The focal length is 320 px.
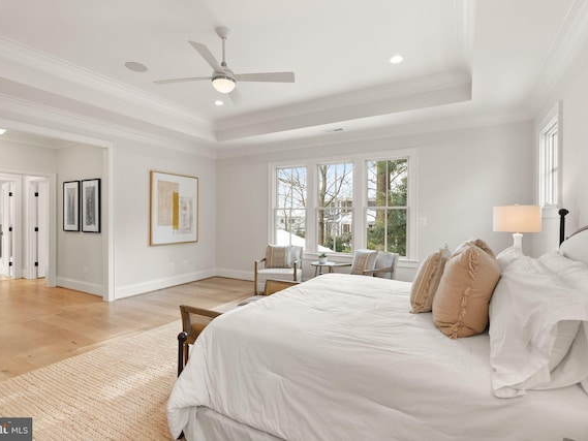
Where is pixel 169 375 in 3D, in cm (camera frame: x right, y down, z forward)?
(-102, 127, 261)

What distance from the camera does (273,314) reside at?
1.90 metres

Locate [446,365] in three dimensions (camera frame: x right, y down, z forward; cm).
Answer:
(62, 59, 131)

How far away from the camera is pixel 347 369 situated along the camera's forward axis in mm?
1387

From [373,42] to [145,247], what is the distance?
4587 millimetres

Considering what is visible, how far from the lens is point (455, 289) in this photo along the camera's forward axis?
1.66 m

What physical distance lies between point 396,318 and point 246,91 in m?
3.61

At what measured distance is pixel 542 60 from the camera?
9.21 feet

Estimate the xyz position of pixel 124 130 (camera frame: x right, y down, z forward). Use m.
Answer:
(-2.65, -1.41, 4.95)

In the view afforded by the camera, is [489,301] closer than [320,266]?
Yes

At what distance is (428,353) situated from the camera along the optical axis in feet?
4.60

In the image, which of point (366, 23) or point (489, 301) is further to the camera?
point (366, 23)

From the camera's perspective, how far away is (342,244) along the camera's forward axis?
5562 millimetres

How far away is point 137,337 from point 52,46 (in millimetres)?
3129

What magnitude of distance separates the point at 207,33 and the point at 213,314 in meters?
2.61

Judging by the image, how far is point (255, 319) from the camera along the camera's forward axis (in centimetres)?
181

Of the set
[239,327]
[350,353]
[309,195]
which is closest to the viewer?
[350,353]

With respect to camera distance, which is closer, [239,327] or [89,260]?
[239,327]

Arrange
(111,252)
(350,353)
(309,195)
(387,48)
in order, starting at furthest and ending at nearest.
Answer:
(309,195) → (111,252) → (387,48) → (350,353)

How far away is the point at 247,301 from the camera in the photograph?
275cm

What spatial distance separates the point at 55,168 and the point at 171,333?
14.9ft

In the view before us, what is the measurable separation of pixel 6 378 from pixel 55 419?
90cm

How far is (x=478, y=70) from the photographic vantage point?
3064mm
